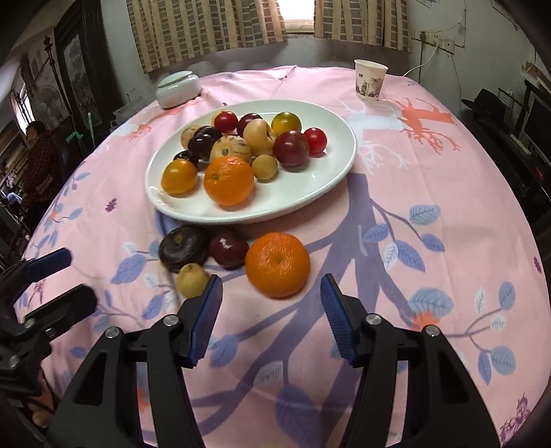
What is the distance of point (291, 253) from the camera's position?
13.6 centimetres

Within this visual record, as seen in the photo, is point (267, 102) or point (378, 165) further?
point (267, 102)

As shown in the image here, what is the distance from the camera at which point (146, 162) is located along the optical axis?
0.983 feet

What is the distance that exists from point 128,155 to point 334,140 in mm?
378

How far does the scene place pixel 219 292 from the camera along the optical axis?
11.6 cm

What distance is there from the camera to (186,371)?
0.115 m

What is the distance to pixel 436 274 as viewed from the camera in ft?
0.443

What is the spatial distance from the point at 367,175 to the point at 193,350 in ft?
0.739

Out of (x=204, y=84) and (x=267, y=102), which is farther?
(x=204, y=84)

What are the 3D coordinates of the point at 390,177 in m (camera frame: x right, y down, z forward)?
(0.131, -0.053, 0.206)

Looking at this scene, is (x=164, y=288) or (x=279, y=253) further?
(x=164, y=288)

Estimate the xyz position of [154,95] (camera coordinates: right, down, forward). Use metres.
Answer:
(-0.848, -0.931, 1.129)

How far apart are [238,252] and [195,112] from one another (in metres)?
0.400

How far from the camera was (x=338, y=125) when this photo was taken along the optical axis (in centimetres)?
23.9

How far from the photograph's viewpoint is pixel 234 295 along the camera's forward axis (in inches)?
6.08

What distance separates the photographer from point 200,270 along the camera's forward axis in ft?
0.485

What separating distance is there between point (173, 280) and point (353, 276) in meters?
0.147

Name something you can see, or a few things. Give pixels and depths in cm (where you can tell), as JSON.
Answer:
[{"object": "white plate", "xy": [310, 192]}, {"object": "loose orange", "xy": [277, 264], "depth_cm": 13.3}, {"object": "orange tomato", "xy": [179, 176], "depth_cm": 20.4}, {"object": "paper cup", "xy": [369, 79], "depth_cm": 31.8}]
